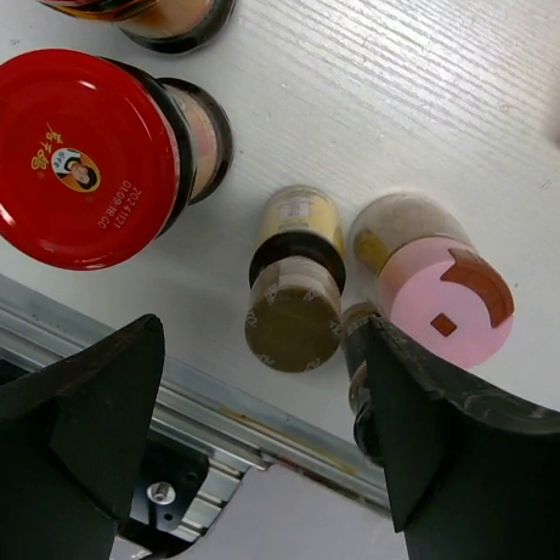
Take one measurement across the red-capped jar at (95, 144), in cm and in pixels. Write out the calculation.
Actual size: about 6.4 cm
Edge pixels: (63, 268), (117, 63)
Size in pixels = sqrt((117 - 63)^2 + (268 - 63)^2) = 212 px
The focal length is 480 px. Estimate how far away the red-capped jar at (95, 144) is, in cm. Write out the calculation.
Depth = focal length * actual size / size in pixels = 480 * 6.4 / 212 = 14.5 cm
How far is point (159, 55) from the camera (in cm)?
25.5
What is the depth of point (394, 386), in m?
0.108
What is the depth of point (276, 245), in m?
0.168
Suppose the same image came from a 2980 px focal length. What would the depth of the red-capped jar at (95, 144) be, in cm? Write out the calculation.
Depth = focal length * actual size / size in pixels = 2980 * 6.4 / 212 = 90.0 cm
